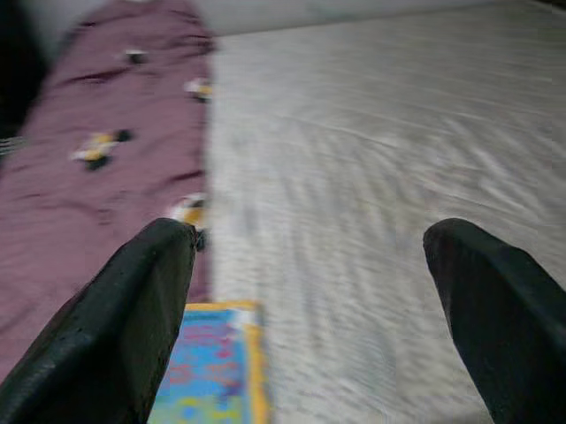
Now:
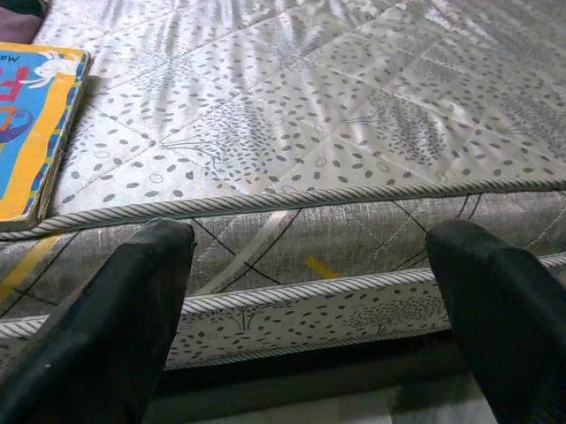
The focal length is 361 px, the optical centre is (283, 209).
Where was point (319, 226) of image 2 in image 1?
out of view
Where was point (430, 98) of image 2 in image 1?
hidden
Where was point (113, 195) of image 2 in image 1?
out of view
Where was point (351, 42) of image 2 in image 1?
hidden
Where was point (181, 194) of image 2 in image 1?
out of view
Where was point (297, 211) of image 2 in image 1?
out of view
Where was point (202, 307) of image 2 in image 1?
out of view
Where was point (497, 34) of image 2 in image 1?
[549, 204]
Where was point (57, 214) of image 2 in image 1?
out of view
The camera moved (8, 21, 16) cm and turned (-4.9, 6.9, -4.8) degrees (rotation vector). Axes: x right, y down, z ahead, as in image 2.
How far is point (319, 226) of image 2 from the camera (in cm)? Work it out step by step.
Match in image 1: out of view, so can't triangulate
Estimated depth ≈ 25.2 cm
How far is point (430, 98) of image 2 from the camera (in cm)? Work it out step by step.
Match in image 1: hidden, so can't triangulate
Estimated depth ≈ 35.7 cm
